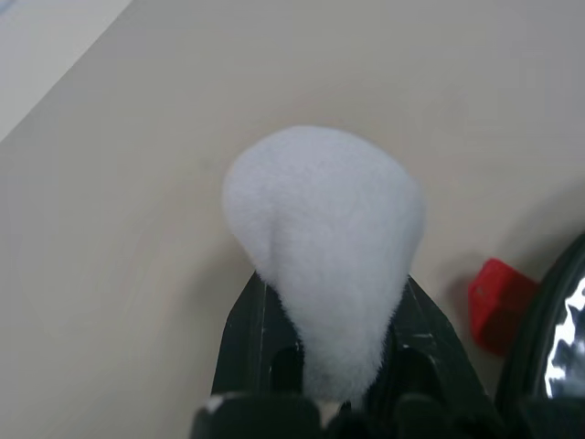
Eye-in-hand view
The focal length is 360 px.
- the point at (387, 339) distance to camera (centimetres): 6.2
- the point at (264, 272) depth value (centimetres): 6.9
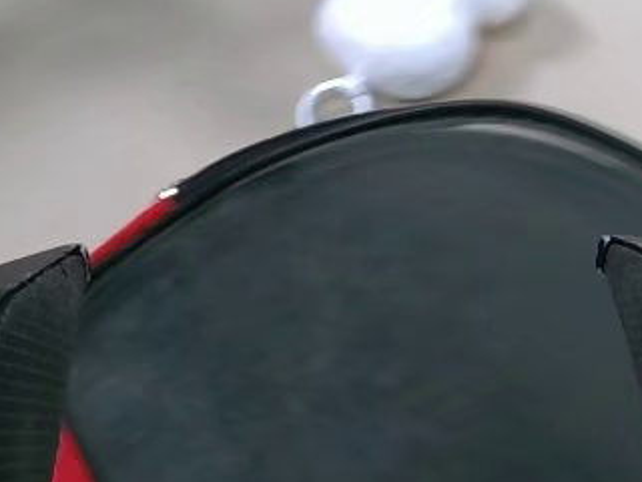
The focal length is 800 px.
- the point at (141, 256) distance to camera (centimetres): 20.8
- the point at (11, 388) depth value (centimetres): 7.4
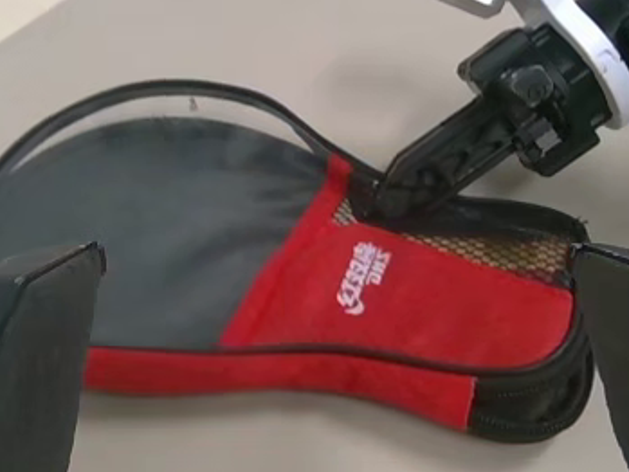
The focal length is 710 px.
- the point at (204, 292) distance to camera (centimetres): 31.7
- the point at (610, 103) depth value (centimetres): 29.8
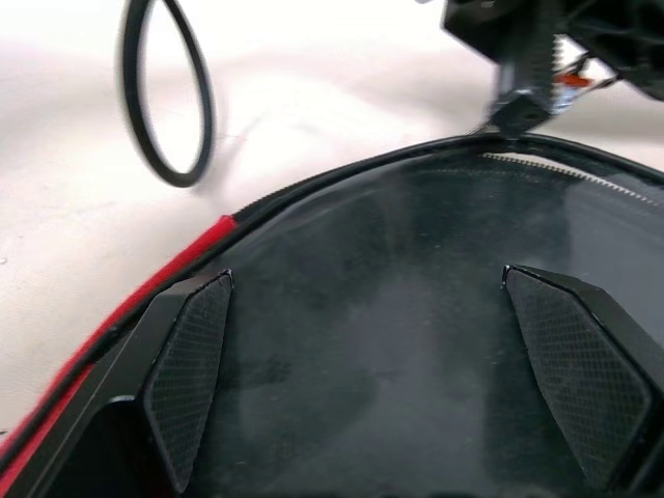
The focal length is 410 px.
- the point at (301, 427) distance to camera (centimetres): 8.5
- the point at (246, 328) depth value (centimetres): 9.7
